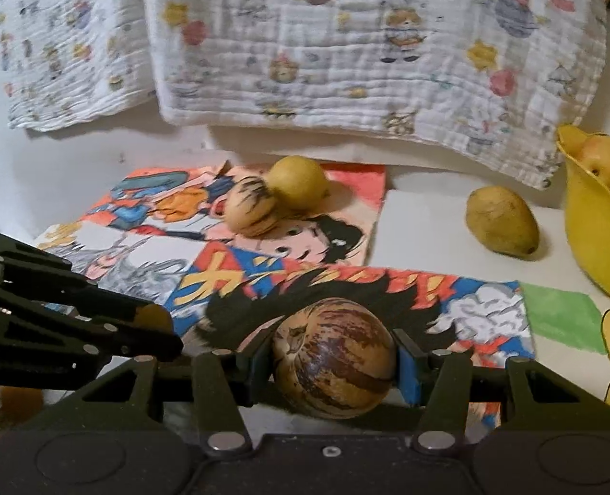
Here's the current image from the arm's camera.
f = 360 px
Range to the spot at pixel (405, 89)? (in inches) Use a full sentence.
The spot at pixel (405, 89) has a depth from the camera of 12.0 in.
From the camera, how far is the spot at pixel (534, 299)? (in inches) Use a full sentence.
The spot at pixel (534, 299) is at a depth of 8.9 in.
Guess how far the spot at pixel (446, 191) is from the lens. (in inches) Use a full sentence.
From the viewpoint of this photo, the spot at pixel (446, 191) is 14.4 in away.
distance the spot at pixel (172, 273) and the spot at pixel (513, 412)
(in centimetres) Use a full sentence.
The vector from the spot at pixel (172, 273) to the spot at pixel (513, 412) has a length of 28.5 cm.
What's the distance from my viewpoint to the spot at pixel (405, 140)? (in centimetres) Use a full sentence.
Seen from the camera, the spot at pixel (405, 140) lies at a depth of 33.7 cm.
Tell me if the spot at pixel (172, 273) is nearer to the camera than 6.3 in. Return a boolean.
False
